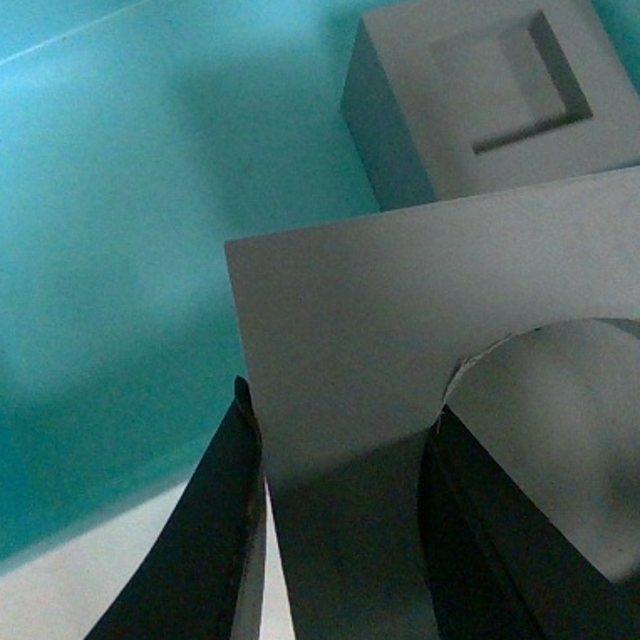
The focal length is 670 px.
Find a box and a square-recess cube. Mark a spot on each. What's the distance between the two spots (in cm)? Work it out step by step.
Box: pixel (47, 79), depth ≈ 33.8 cm
Square-recess cube: pixel (490, 84), depth ≈ 26.5 cm
Gap in the image plane ≈ 20.1 cm
Depth gap = 33.8 − 26.5 = 7.3 cm
Total distance = √(gap in the image plane² + depth gap²) = √(20.1² + 7.3²) = 21.4 cm
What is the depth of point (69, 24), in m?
0.339
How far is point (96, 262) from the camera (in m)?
0.313
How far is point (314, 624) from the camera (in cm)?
8.9
